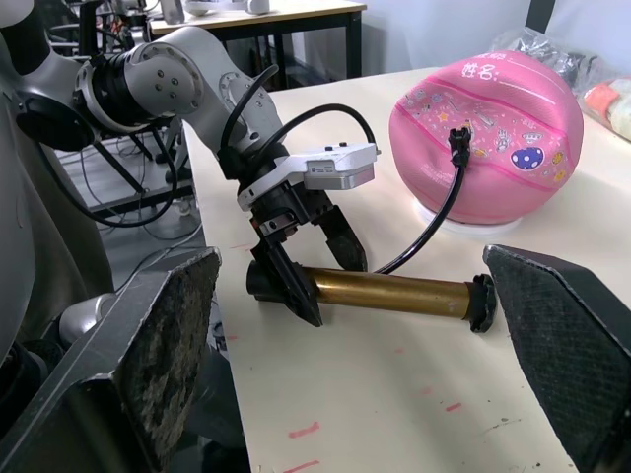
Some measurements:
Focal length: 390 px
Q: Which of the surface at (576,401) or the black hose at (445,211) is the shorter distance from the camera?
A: the surface at (576,401)
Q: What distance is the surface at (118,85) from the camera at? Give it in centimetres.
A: approximately 30.4 centimetres
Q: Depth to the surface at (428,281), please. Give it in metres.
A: approximately 0.302 metres
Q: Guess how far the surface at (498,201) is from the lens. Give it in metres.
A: approximately 0.343 metres
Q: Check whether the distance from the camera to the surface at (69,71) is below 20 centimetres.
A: no
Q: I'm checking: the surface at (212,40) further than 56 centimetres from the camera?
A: no
